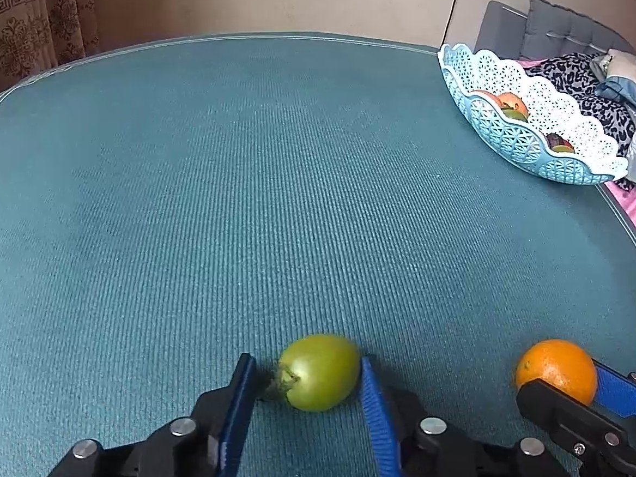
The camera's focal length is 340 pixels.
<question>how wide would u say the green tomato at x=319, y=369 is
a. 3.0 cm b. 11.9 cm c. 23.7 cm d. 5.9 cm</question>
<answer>a</answer>
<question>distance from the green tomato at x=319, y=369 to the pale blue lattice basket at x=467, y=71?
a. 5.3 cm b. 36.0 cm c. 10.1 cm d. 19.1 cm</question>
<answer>b</answer>
